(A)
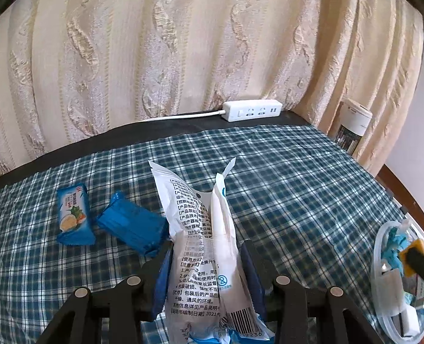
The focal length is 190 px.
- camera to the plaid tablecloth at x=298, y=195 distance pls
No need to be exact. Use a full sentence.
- The distance between the lens and the plaid tablecloth at x=298, y=195 is 270 millimeters.
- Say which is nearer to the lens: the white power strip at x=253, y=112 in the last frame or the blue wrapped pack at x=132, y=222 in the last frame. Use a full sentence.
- Looking at the white power strip at x=253, y=112 in the last frame and the blue wrapped pack at x=132, y=222 in the last frame, the camera sits closer to the blue wrapped pack.
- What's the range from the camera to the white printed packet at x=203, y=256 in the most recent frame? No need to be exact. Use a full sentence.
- The range from the camera to the white printed packet at x=203, y=256 in the most recent frame is 91 millimeters.
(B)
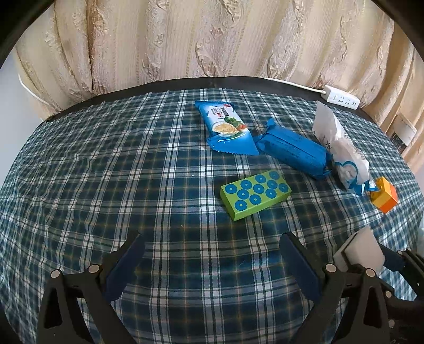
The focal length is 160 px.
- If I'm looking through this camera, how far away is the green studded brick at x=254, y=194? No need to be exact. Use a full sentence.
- From where the picture was taken, the green studded brick at x=254, y=194 is about 133 millimeters away.
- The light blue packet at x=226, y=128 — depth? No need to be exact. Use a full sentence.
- The light blue packet at x=226, y=128 lies at roughly 174 millimeters from the camera.
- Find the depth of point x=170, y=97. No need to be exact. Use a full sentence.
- The depth of point x=170, y=97 is 266 millimeters.
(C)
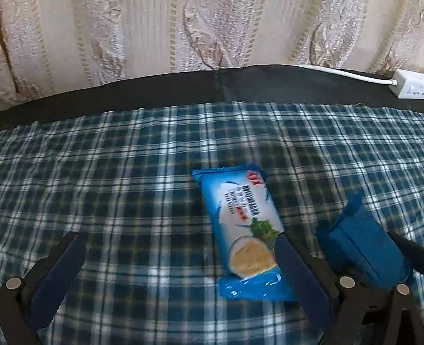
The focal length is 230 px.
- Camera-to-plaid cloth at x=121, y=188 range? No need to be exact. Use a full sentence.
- The camera is separated from the plaid cloth at x=121, y=188 by 187 millimeters.
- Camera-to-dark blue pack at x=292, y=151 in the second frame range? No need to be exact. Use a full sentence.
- The range from the camera to the dark blue pack at x=292, y=151 in the second frame is 160 millimeters.
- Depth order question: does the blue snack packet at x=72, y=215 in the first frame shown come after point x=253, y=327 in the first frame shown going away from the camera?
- yes
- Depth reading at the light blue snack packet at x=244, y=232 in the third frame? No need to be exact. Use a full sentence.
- The light blue snack packet at x=244, y=232 in the third frame is at a depth of 143 millimeters.
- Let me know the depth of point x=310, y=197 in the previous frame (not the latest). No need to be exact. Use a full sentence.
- From the lens, point x=310, y=197 in the previous frame (not the latest) is about 150 millimeters away.
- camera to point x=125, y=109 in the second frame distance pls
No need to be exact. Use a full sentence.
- Point x=125, y=109 in the second frame appears at a camera distance of 245 millimeters.
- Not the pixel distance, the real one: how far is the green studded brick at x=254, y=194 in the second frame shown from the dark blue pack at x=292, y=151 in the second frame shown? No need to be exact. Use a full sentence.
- A string stretched from the green studded brick at x=254, y=194 in the second frame shown to the dark blue pack at x=292, y=151 in the second frame shown would measure 73 millimeters.
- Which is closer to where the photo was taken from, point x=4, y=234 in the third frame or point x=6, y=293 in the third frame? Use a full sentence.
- Weighing point x=4, y=234 in the third frame against point x=6, y=293 in the third frame for camera distance, the nearer is point x=6, y=293 in the third frame.
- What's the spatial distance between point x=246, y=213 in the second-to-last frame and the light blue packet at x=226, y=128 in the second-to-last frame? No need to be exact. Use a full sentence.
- Taking depth into account, point x=246, y=213 in the second-to-last frame and the light blue packet at x=226, y=128 in the second-to-last frame are 98 millimeters apart.
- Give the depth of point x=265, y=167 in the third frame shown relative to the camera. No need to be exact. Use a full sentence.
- The picture puts point x=265, y=167 in the third frame shown at a depth of 199 millimeters.
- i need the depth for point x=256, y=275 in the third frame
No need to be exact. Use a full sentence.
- The z-distance from the camera to point x=256, y=275 in the third frame is 127 millimeters.
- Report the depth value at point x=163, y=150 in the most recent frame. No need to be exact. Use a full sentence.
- Relative to the camera, point x=163, y=150 in the most recent frame sits at a depth of 212 millimeters.
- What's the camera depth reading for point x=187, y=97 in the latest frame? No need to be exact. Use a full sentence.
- Relative to the camera, point x=187, y=97 in the latest frame sits at a depth of 260 millimeters.
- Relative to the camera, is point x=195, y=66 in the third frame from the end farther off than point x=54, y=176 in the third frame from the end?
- yes
